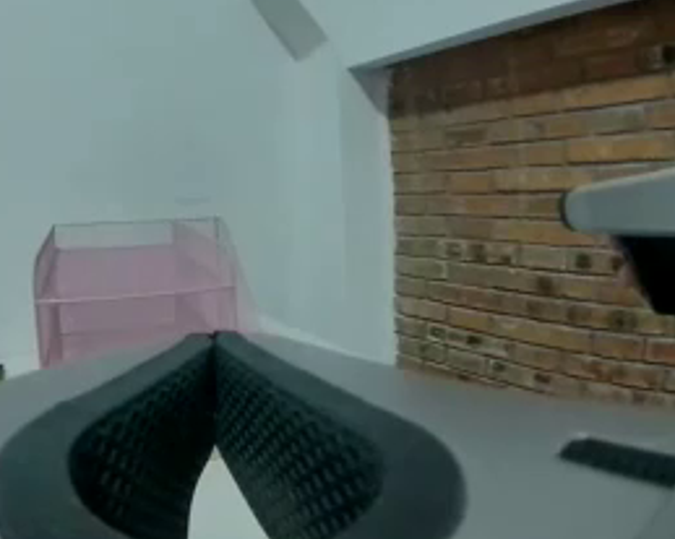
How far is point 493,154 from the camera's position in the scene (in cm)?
95.1

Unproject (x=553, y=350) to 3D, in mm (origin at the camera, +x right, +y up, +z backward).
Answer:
(503, -201, -950)

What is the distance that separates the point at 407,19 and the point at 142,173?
2.373 ft

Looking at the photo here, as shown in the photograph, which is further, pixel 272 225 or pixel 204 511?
pixel 272 225

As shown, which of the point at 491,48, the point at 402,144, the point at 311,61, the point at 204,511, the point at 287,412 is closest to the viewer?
the point at 287,412

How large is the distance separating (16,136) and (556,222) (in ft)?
3.791

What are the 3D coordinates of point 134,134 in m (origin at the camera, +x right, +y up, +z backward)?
(-0.427, 0.279, -0.723)

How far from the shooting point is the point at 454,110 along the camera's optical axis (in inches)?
38.56

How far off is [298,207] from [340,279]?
23.2 centimetres

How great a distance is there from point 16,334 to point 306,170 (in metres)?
0.813

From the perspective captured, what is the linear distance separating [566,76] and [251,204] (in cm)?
80.4

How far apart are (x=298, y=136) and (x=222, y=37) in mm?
347

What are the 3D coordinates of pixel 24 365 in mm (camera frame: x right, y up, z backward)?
(-558, -221, -604)

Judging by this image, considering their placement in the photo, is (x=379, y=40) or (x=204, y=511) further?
(x=379, y=40)

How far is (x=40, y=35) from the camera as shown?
0.523 m

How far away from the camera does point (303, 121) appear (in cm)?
104.1

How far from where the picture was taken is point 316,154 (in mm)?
1039

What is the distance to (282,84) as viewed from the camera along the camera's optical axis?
1.008m

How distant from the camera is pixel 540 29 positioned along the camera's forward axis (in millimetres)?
794

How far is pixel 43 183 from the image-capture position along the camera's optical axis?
60.4 centimetres

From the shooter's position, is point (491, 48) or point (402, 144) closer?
point (491, 48)

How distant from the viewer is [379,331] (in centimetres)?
119.9

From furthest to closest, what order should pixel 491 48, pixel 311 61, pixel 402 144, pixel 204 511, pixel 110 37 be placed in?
pixel 402 144 → pixel 311 61 → pixel 491 48 → pixel 110 37 → pixel 204 511
